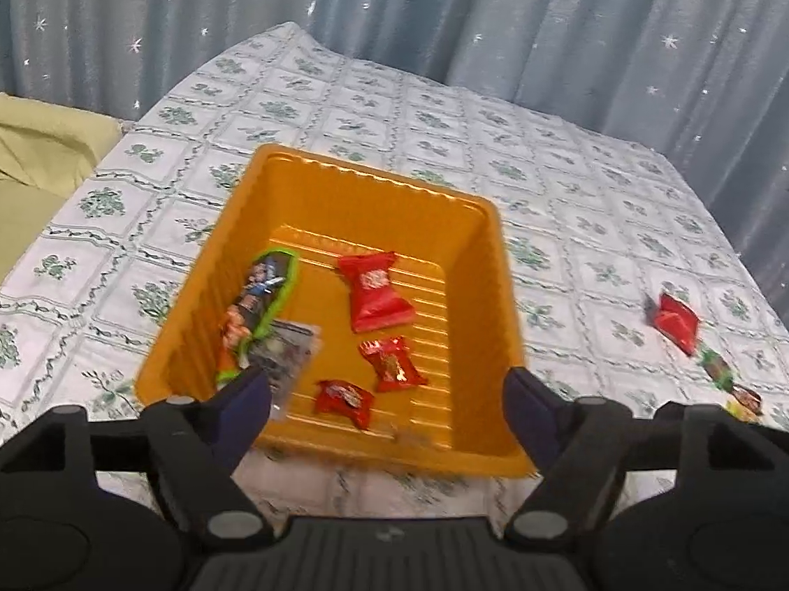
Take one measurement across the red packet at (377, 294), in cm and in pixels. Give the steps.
True span ≈ 6.0 cm
Opposite edges: (368, 255), (385, 327)
Apparent span = √((385 − 368)² + (327 − 255)²) = 74 px
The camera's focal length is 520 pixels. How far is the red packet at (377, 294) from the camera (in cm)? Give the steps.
Distance from the camera = focal length × true span / apparent span = 520 × 6.0 / 74 = 42.2 cm
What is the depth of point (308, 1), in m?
0.841
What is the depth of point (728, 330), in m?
0.519
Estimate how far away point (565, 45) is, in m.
0.869
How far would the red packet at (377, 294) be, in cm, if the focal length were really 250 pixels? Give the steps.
Distance from the camera = focal length × true span / apparent span = 250 × 6.0 / 74 = 20.3 cm
